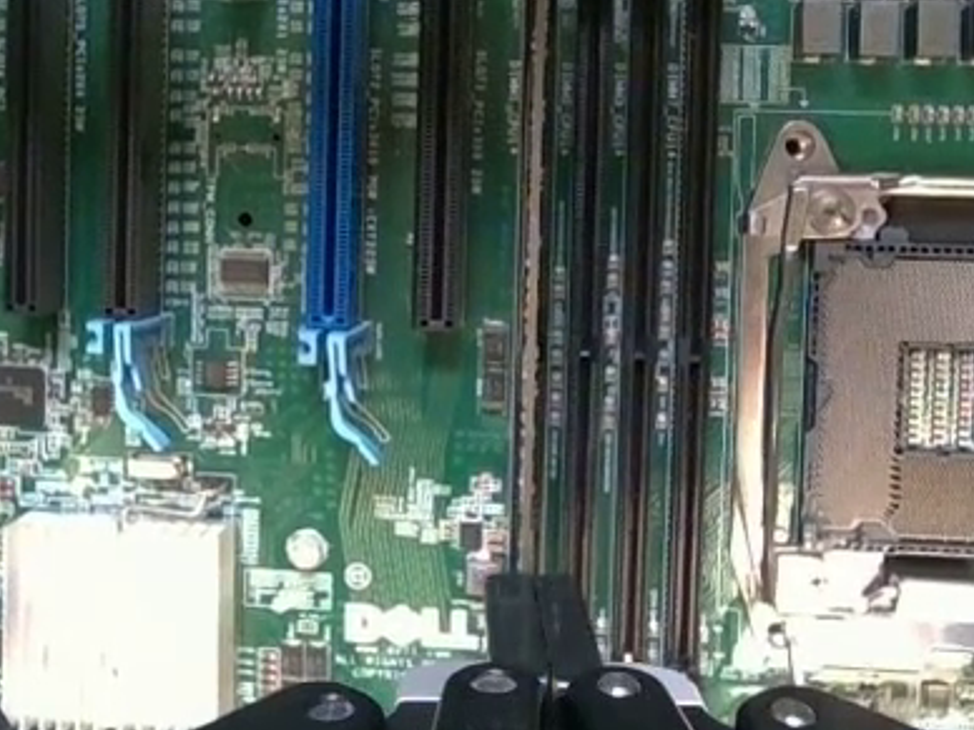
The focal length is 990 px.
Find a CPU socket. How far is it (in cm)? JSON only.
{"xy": [950, 372], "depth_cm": 18.7}
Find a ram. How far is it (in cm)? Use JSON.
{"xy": [535, 249], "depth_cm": 19.1}
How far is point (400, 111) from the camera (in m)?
0.195
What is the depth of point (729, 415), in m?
0.190
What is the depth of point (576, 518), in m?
0.192
